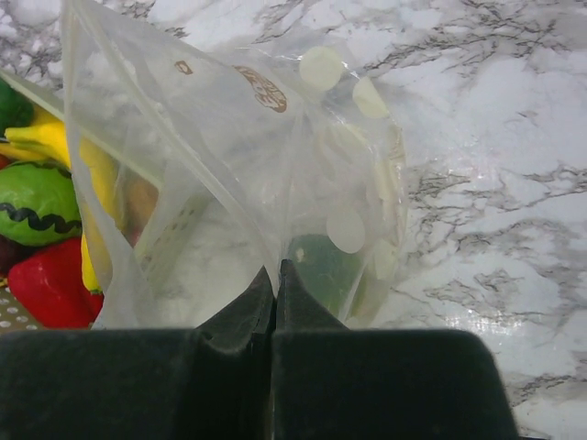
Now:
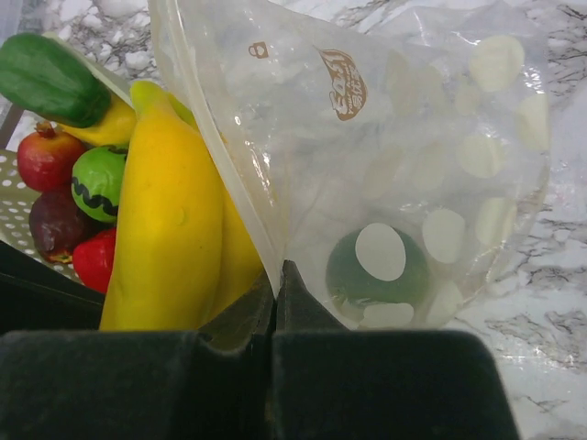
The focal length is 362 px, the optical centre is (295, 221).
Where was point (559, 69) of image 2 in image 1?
[462, 53]
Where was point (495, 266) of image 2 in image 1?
[427, 238]
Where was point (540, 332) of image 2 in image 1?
[471, 293]
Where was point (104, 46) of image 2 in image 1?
[22, 56]
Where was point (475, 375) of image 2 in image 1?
on the gripper
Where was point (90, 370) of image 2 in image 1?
on the gripper
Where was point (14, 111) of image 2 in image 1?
out of view
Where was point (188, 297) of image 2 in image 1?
moved
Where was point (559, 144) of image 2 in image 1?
[470, 121]
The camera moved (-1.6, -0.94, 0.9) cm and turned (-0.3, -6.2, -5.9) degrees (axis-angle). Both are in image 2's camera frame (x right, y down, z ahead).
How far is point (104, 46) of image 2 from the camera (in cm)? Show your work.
Same point in image 1: (22, 56)
Lens distortion: small
Without the rotation = (22, 56) rotated by (0.3, 6.2, 5.9) degrees = (95, 42)
Parallax in x = 95 − 104 = -9 px, too small to triangulate
Estimated depth ≈ 44.8 cm
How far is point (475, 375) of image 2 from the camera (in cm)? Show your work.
Same point in image 1: it moves with the camera, so can't triangulate
Estimated depth ≈ 3.1 cm
